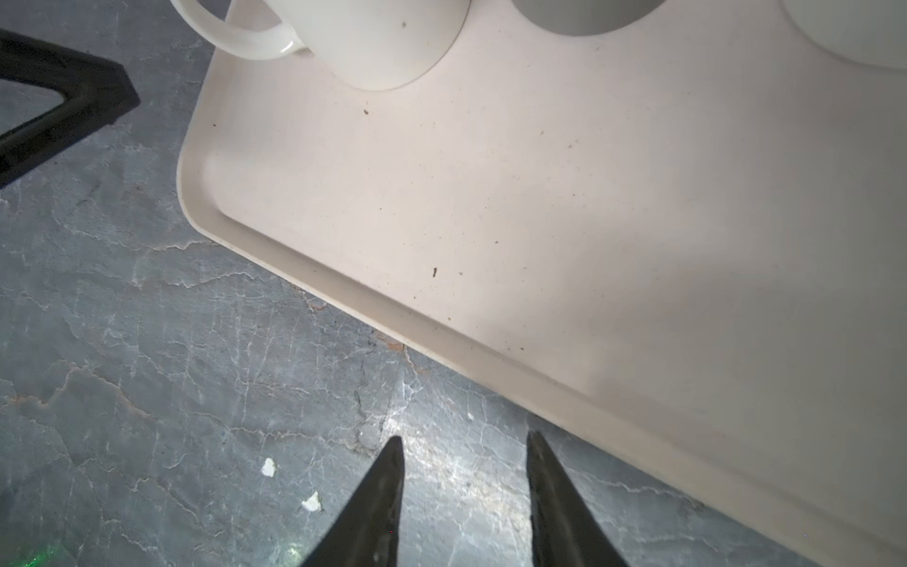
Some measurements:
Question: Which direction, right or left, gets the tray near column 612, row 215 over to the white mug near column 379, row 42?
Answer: left

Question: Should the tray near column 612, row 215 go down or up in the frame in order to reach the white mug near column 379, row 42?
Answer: up

